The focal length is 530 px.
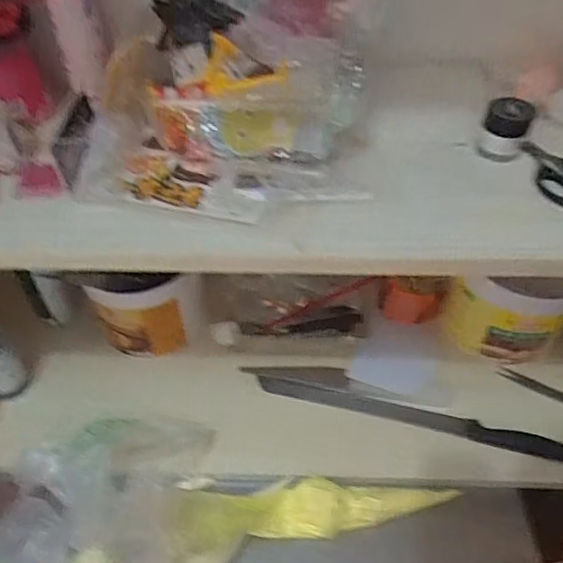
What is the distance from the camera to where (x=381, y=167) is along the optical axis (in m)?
0.477

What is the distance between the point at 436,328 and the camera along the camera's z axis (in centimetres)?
69.9

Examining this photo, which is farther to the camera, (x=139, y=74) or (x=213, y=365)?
(x=213, y=365)

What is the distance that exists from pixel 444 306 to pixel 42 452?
0.502 metres

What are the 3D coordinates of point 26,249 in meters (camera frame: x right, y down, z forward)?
(-0.196, -0.022, 0.414)

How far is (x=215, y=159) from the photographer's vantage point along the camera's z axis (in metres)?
0.467

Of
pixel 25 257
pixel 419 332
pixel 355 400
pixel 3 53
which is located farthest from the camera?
pixel 419 332

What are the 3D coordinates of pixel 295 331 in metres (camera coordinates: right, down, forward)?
(0.017, 0.067, 0.665)

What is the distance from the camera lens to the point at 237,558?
487 millimetres

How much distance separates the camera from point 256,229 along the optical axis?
0.419 m

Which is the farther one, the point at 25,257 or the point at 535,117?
the point at 535,117

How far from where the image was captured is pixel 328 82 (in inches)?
18.25

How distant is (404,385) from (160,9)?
1.448 ft

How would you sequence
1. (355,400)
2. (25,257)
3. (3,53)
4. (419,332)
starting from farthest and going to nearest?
1. (419,332)
2. (355,400)
3. (3,53)
4. (25,257)

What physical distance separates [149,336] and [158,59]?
29.4 cm

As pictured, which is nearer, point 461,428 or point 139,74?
point 139,74

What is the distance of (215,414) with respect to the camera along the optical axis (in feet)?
1.958

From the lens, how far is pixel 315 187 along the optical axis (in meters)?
0.441

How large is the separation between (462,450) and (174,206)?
395 millimetres

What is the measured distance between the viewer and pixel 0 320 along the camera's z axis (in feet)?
2.177

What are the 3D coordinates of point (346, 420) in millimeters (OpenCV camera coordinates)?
(74, 163, 601)

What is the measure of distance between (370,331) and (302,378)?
10.8 centimetres

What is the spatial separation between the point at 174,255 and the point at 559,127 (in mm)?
352
